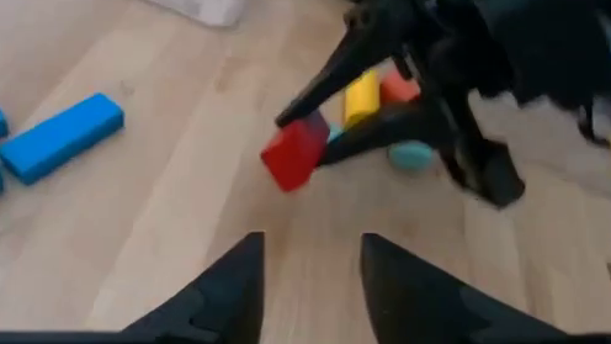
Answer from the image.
Input: Please determine whether the red block seen at <293, 154> is closer to the camera than the spot at pixel <434, 284>. True or false?
Output: false
Input: Please determine whether the spot at pixel <131, 160> is closer to the camera than the spot at pixel <399, 271>. True or false?
Output: false
Input: Please determine whether the spot at pixel <270, 257> is closer to the camera than the spot at pixel <173, 63>. True or false?
Output: true
Input: Please determine whether the spot at pixel <102, 35> is closer to the camera than the spot at pixel <407, 59>. True or false?
Output: false
Input: How far do you reckon the red block seen at <293, 154> is from the spot at pixel <173, 63>? Measure in cm.
Output: 17.7 centimetres
